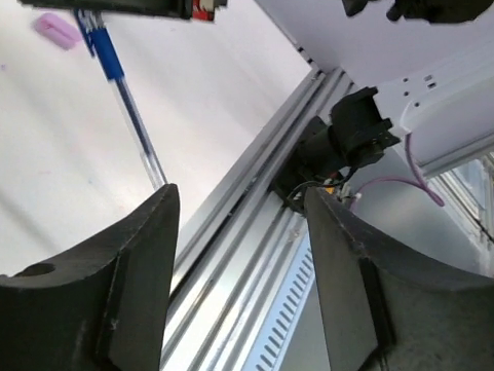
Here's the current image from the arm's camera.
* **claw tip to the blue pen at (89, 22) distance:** 14 cm
